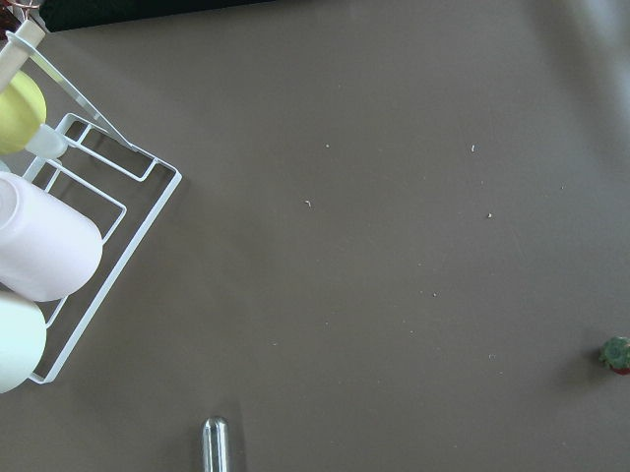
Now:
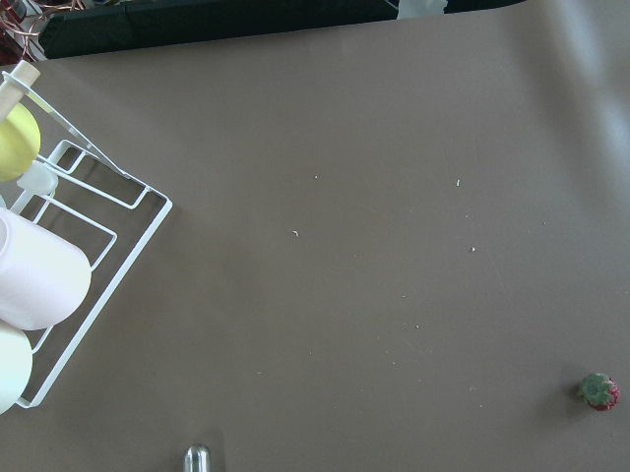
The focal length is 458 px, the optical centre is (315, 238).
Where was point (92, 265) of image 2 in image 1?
[103, 237]
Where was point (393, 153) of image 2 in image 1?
[405, 120]
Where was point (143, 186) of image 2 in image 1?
[151, 158]
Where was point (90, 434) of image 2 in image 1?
[105, 408]
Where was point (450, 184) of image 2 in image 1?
[465, 150]
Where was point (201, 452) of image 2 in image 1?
[219, 424]
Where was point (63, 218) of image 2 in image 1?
[73, 189]
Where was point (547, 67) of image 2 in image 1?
[562, 28]
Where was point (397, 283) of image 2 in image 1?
[412, 251]
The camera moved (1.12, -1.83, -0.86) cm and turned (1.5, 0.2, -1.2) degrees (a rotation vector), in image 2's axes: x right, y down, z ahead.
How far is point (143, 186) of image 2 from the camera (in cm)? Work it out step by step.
In image 1: (151, 158)
Lens distortion: small
Corrected for the turn = (151, 158) rotated by (-1.5, -0.2, 1.2) degrees = (151, 167)
Parallax in y = 167 - 186 = -19 px
Pixels from centre = 167 - 238 = -71 px
Depth = (focal length * move down - pixels from centre * move ahead) / parallax = (458 * (-1.83) - (-71) * (-0.86)) / (-19) = (-838.14 - 61.06) / (-19) = -899.2 / (-19) = 47.3 cm
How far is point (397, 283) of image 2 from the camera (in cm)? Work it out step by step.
In image 1: (412, 251)
Lens distortion: small
Corrected for the turn = (412, 251) rotated by (-1.5, -0.2, 1.2) degrees = (410, 265)
Parallax in y = 265 - 283 = -18 px
Pixels from centre = 265 - 238 = 27 px
Depth = (focal length * move down - pixels from centre * move ahead) / parallax = (458 * (-1.83) - 27 * (-0.86)) / (-18) = (-838.14 - (-23.22)) / (-18) = -814.92 / (-18) = 45.3 cm
